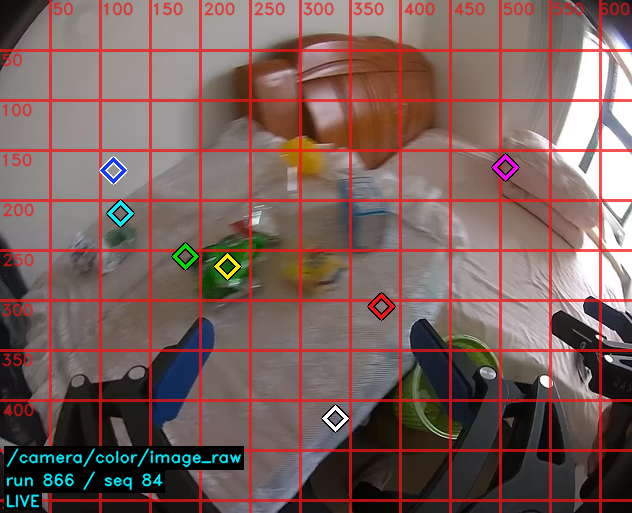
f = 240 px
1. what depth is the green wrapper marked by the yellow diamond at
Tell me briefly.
Around 24.5 cm.
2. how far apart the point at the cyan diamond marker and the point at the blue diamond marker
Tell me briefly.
Approximately 10.4 cm.
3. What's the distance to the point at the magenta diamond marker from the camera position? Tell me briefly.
I'd estimate 89.9 cm.
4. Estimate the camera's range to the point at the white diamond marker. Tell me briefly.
Looks like 19.2 cm.
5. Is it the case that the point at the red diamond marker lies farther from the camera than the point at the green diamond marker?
no
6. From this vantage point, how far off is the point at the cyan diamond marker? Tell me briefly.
About 39.1 cm from the camera.
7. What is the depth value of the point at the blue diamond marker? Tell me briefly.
It's roughly 37.8 cm from the lens.
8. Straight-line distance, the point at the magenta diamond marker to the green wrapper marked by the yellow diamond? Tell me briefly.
~135.5 cm
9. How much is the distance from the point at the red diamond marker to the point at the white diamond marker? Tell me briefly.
It's about 13.0 cm.
